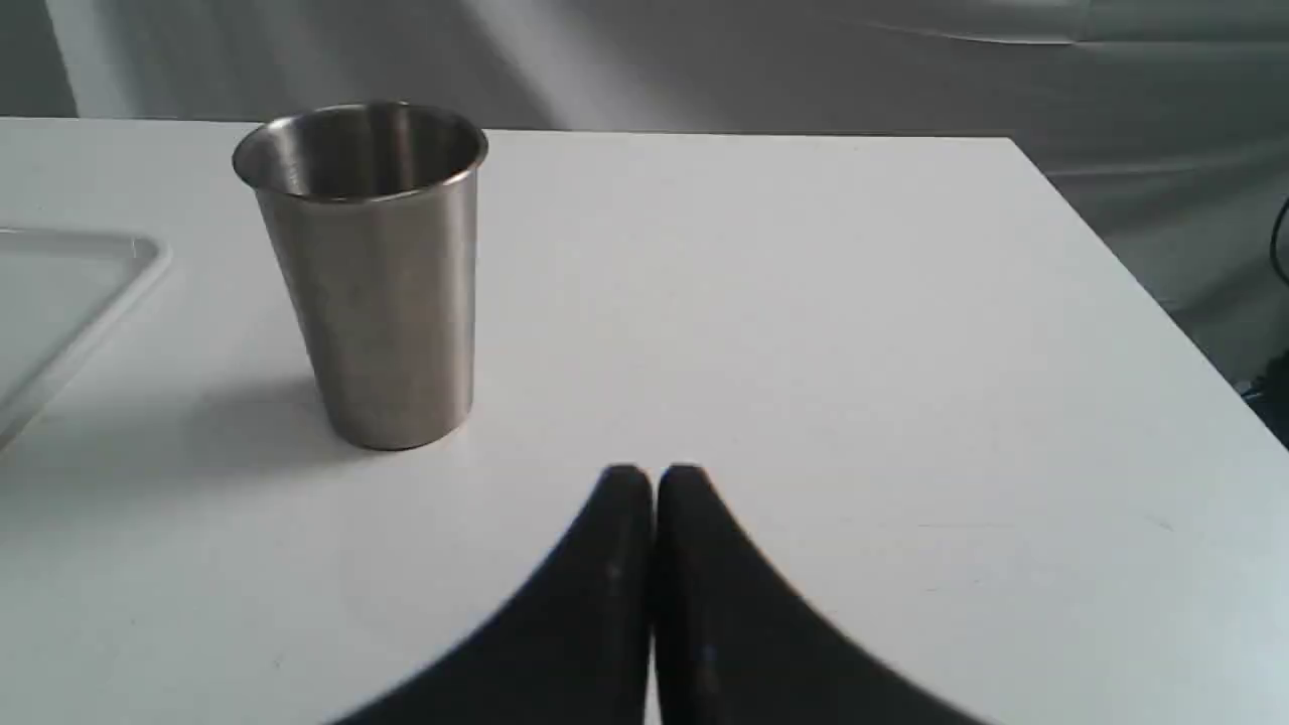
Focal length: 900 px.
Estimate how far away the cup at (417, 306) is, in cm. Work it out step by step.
Real size ≈ 13.8 cm
Edge pixels: (342, 106), (461, 421)
Size in the image = √((461 − 342)² + (421 − 106)²) = 337 px
Depth = focal length × real size ÷ size in the image = 900 × 13.8 ÷ 337 = 36.9 cm
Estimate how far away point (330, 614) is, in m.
0.308
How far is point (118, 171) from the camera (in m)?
0.563
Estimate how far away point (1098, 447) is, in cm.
41.9
